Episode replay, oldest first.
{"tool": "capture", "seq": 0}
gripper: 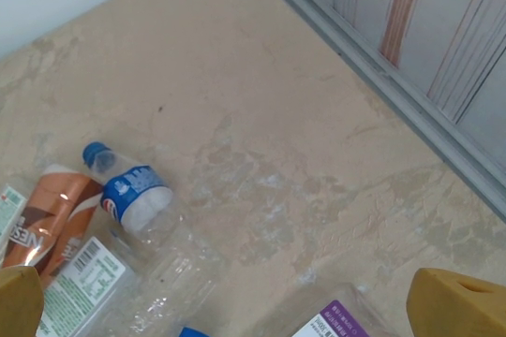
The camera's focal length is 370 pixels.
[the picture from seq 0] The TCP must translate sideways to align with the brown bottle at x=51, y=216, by 6 in to the left.
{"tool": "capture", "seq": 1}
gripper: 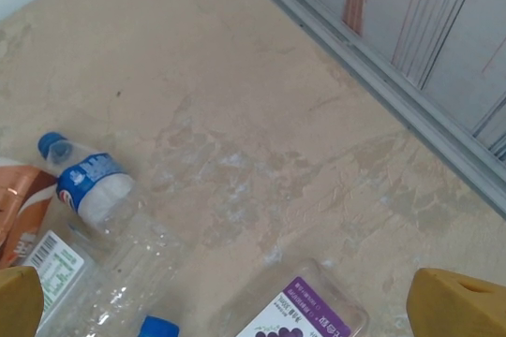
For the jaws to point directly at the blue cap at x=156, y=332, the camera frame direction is down.
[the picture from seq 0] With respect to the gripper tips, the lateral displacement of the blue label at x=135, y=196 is 3 in to the left.
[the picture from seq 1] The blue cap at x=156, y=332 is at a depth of 11 in.
